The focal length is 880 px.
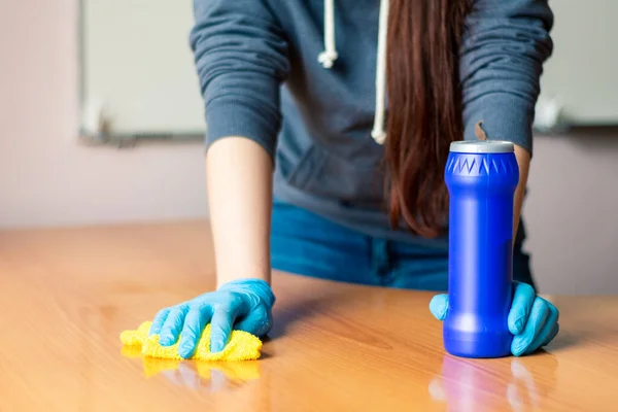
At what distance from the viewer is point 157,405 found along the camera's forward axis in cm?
68

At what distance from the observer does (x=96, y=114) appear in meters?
1.88

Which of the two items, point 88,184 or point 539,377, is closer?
point 539,377

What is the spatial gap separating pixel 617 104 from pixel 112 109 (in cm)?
122

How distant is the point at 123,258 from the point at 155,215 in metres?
0.58

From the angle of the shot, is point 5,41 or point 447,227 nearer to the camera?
point 447,227

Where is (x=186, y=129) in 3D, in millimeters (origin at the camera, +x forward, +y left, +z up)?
(1972, 274, 172)

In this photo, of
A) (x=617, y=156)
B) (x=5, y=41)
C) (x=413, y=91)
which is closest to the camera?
(x=413, y=91)

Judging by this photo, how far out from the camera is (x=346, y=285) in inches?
45.8

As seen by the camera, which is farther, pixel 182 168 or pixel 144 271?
pixel 182 168

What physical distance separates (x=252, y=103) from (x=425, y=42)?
217mm

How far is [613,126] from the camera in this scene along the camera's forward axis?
2217 millimetres

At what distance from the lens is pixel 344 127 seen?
1194 mm

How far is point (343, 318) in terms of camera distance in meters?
0.96

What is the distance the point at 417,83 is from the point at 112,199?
1.10 m

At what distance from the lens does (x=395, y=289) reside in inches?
44.8

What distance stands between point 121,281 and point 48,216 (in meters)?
0.79

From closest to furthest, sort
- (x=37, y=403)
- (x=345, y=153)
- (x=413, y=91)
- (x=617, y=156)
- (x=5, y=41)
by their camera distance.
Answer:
(x=37, y=403) < (x=413, y=91) < (x=345, y=153) < (x=5, y=41) < (x=617, y=156)

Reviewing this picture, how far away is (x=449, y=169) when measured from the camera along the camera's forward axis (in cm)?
77

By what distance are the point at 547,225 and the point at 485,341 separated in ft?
5.13

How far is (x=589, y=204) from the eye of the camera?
2.29 metres

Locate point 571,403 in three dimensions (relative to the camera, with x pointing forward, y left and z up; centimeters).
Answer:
(68, -20, -15)

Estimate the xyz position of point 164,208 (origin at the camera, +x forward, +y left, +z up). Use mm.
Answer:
(2020, 333, -6)
